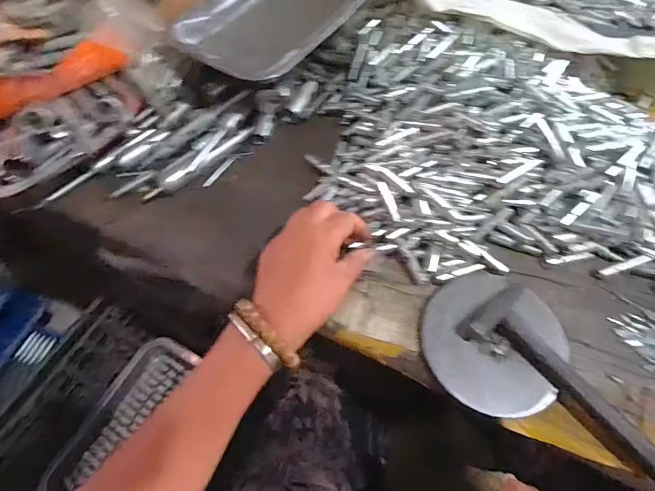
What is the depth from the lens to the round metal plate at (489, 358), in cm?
37.1
